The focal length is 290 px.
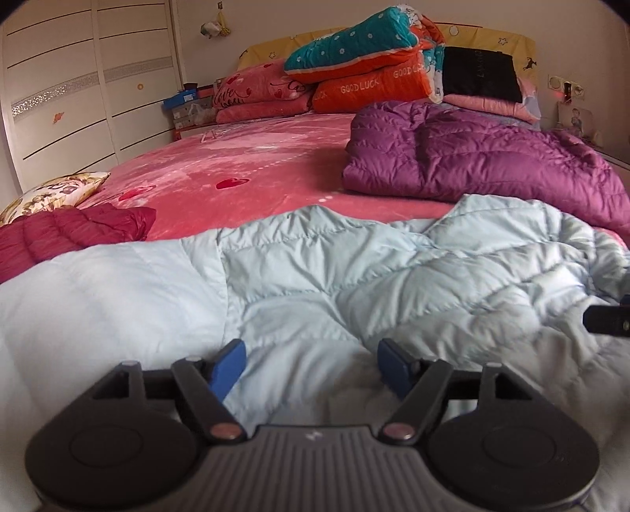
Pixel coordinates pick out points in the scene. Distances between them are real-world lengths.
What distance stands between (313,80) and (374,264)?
52.08 inches

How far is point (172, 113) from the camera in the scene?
209.7cm

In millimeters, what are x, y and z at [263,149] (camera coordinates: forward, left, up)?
(656, 122, 305)

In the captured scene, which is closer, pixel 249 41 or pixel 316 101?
pixel 316 101

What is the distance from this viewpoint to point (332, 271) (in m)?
0.20

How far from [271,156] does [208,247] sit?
1.464 ft

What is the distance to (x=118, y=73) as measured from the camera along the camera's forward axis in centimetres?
150.6

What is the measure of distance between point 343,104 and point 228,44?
142.3 centimetres

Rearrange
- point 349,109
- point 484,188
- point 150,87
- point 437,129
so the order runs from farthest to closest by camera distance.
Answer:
point 150,87
point 349,109
point 437,129
point 484,188

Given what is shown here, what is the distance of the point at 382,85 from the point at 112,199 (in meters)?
1.05

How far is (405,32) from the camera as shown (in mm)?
765

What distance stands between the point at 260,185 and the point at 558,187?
1.424 feet

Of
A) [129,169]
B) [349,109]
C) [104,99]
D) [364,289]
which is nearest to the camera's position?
[364,289]

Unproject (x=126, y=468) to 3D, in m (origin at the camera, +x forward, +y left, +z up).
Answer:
(0.041, 0.038, -0.039)

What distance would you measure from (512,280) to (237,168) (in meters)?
0.50

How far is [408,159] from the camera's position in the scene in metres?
0.36

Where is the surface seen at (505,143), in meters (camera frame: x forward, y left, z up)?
(0.330, -0.279, 0.194)

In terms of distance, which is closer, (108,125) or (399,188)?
(399,188)

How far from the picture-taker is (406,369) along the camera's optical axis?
0.11 meters

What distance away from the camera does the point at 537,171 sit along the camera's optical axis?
11.39 inches

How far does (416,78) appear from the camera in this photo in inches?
35.01

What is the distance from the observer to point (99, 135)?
1594 millimetres

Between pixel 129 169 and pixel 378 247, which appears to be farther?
pixel 129 169
